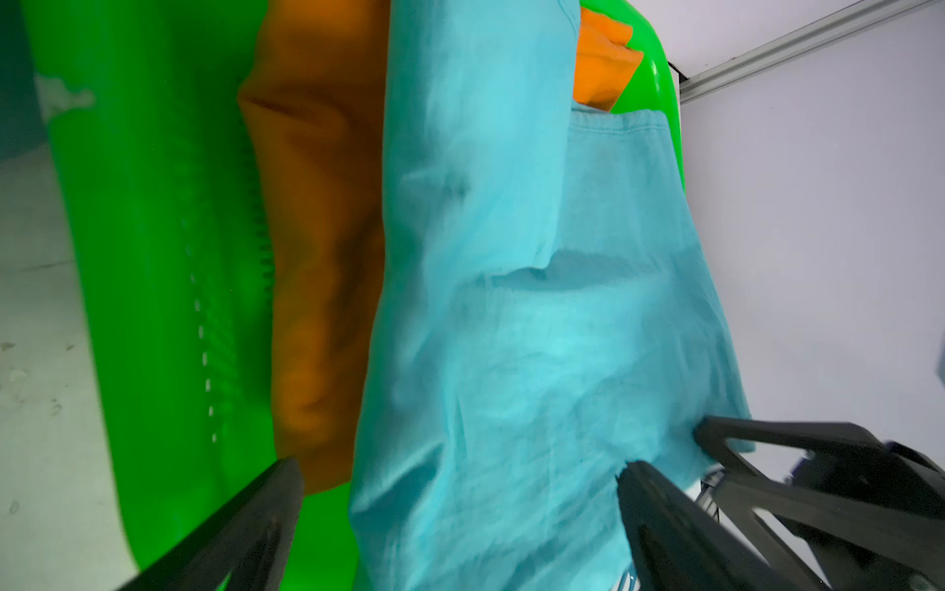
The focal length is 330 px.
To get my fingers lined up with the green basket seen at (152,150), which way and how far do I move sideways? Left 8.1 centimeters.
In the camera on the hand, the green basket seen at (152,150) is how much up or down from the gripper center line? Up 8.0 centimeters.
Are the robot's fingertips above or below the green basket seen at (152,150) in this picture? Below.
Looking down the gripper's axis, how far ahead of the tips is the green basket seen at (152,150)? Roughly 2.9 centimeters.
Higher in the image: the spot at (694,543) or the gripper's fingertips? The gripper's fingertips.
